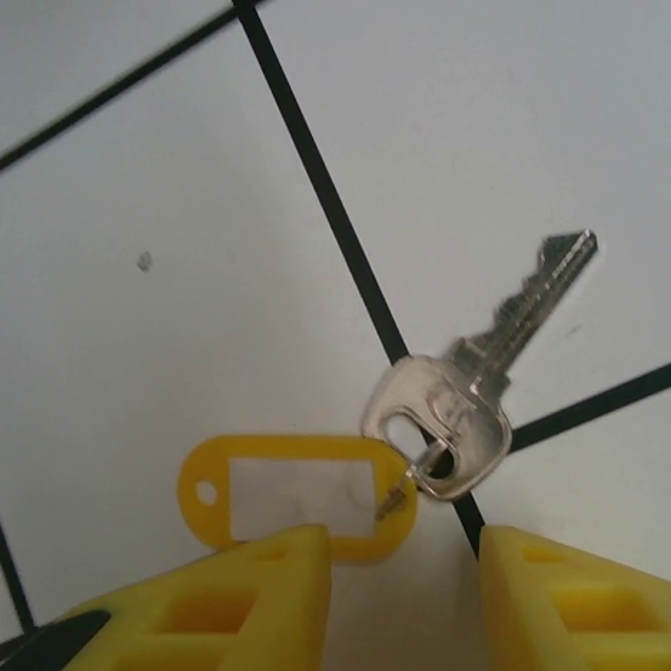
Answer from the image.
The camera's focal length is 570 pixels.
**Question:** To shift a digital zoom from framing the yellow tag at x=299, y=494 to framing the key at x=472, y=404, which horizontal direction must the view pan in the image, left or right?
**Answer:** right

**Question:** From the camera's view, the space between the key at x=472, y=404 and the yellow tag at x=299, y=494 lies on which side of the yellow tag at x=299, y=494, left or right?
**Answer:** right

